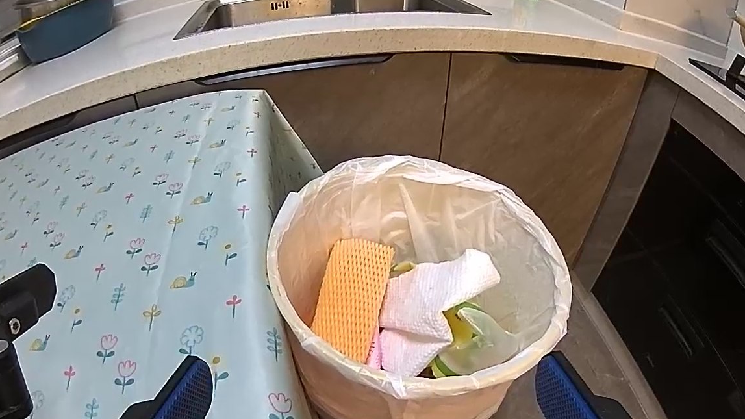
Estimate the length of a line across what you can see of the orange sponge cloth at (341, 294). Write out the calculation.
Real span ~ 6.1 cm
Opposite edges: (319, 289), (381, 305)
Span in the image = sqrt((381 - 319)**2 + (305 - 289)**2) = 64 px
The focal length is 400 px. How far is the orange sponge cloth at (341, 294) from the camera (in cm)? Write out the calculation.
Depth = focal length * real span / span in the image = 400 * 6.1 / 64 = 38.1 cm
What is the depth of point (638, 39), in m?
0.699
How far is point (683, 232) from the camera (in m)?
0.713
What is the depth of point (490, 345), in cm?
33.3
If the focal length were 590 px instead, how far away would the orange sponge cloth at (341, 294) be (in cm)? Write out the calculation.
Depth = focal length * real span / span in the image = 590 * 6.1 / 64 = 56.2 cm
